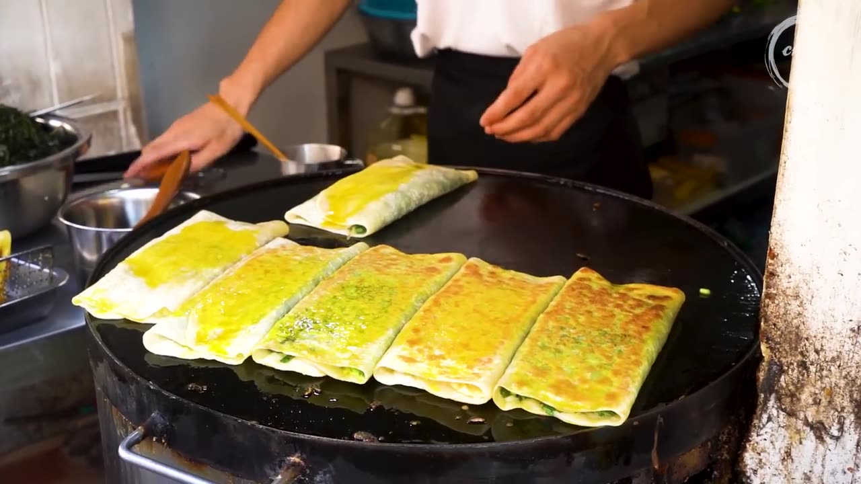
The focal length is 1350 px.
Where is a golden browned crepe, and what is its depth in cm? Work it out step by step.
Position in the image: (590, 351)
Edges: (504, 409), (676, 288)
Span in the image = √((676 − 504)² + (409 − 288)²) = 210 px
Physical span ≈ 19.4 cm
Depth = focal length × physical span ÷ span in the image = 1350 × 19.4 ÷ 210 = 124.7 cm
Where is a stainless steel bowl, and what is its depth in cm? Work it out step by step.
Position in the image: (106, 220)
Edges: (70, 241), (194, 193)
Span in the image = √((194 − 70)² + (241 − 193)²) = 133 px
Physical span ≈ 17.2 cm
Depth = focal length × physical span ÷ span in the image = 1350 × 17.2 ÷ 133 = 174.6 cm
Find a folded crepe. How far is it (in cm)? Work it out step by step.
Position in the image: (245, 302)
Edges: (157, 354), (366, 244)
Span in the image = √((366 − 157)² + (354 − 244)²) = 236 px
Physical span ≈ 23.3 cm
Depth = focal length × physical span ÷ span in the image = 1350 × 23.3 ÷ 236 = 133.3 cm
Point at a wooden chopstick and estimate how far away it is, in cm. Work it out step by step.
Position in the image: (246, 125)
Edges: (209, 95), (286, 160)
Span in the image = √((286 − 209)² + (160 − 95)²) = 101 px
Physical span ≈ 13.7 cm
Depth = focal length × physical span ÷ span in the image = 1350 × 13.7 ÷ 101 = 183.1 cm
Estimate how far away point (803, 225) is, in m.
1.19
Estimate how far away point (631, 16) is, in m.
1.67
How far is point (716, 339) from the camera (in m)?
1.29
